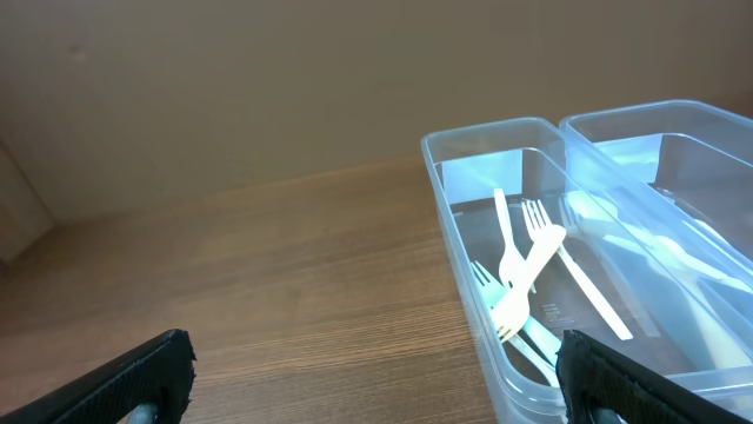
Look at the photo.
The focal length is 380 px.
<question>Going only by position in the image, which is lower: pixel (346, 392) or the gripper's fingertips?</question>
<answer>pixel (346, 392)</answer>
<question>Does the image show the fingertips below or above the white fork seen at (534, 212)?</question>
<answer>below</answer>
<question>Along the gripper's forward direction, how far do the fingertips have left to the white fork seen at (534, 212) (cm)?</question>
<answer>30.2 centimetres</answer>
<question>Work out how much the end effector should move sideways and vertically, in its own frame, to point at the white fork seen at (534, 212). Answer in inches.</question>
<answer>right: 6.7 inches; down: 4.3 inches</answer>
